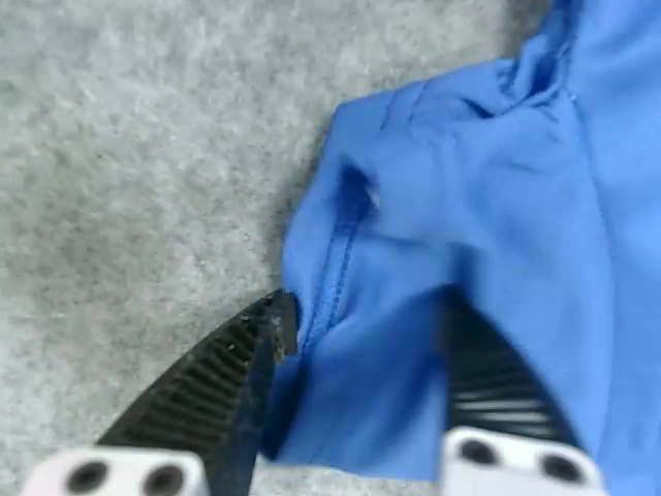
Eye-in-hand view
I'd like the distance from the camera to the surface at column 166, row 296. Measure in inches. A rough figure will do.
roughly 5 in
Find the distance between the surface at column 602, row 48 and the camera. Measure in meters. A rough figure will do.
roughly 0.10 m
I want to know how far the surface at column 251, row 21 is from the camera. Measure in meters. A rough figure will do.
roughly 0.10 m
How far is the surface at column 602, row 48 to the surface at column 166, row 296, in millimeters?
roughly 120 mm
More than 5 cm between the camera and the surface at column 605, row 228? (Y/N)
Y
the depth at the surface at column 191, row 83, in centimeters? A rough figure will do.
roughly 10 cm
